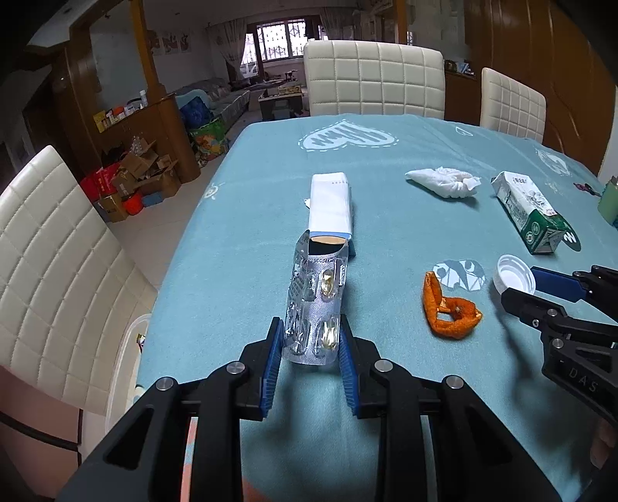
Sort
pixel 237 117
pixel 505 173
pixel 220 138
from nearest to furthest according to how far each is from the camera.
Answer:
pixel 505 173
pixel 220 138
pixel 237 117

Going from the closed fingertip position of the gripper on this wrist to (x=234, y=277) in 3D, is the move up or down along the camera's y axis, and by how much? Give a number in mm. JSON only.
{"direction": "up", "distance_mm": 23}

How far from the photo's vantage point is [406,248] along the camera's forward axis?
0.613 feet

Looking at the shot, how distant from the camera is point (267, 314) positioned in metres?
0.160

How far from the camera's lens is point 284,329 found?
12.3cm

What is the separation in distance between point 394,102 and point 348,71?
0.502ft

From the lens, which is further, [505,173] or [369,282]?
[505,173]

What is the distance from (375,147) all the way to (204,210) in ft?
0.847

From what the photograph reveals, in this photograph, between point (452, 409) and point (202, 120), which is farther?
point (202, 120)

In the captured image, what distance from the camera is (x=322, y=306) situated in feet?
0.410

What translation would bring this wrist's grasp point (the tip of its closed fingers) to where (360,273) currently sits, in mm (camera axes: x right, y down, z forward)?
(39, -27, 45)

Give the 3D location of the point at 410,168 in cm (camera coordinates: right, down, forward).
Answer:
(13.3, -12.4, 27.5)

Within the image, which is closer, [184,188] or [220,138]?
[184,188]

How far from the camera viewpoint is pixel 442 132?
373 mm

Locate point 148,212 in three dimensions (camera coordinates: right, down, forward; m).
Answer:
(-1.436, -0.445, 1.730)

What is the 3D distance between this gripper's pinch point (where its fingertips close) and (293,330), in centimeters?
1.2

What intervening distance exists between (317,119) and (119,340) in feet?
2.197

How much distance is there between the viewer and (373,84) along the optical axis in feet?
1.576

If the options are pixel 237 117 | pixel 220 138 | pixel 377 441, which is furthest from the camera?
pixel 237 117

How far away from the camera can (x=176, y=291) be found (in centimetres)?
18.1

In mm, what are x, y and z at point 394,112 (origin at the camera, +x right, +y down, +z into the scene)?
(236, -414, 532)

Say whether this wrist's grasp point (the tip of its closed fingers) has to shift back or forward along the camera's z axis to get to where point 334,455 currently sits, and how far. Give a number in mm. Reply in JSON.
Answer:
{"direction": "back", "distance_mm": 34}

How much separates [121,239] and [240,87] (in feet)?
14.591

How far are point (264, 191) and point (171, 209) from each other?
71.99 inches

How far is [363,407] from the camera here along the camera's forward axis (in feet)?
0.208

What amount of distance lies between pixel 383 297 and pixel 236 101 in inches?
157.73

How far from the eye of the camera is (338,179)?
0.696ft
